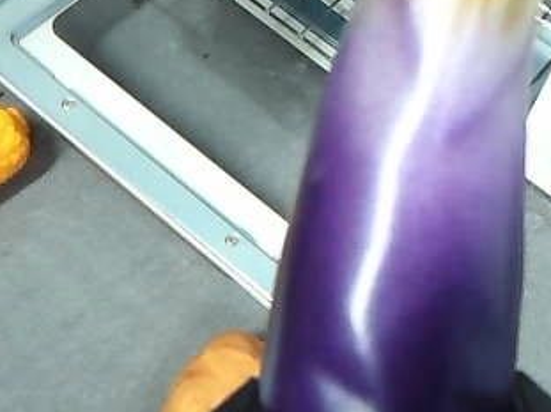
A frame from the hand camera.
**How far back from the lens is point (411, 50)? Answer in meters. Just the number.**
0.092

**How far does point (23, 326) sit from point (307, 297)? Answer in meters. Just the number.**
0.376

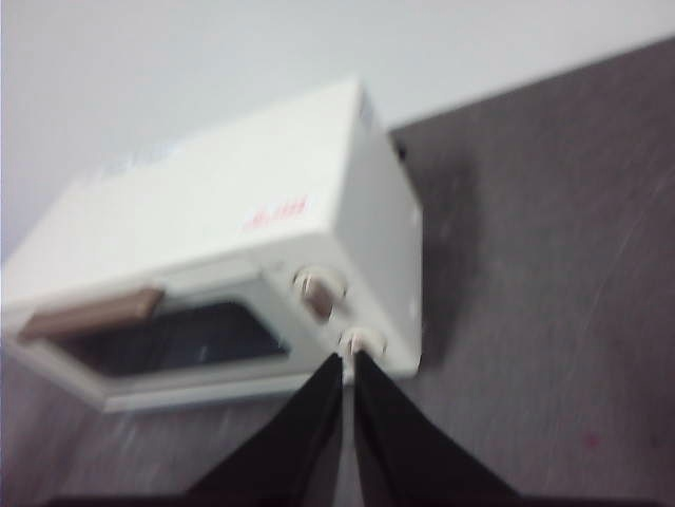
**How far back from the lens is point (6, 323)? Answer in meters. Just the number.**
0.396

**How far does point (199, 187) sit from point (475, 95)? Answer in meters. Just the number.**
0.482

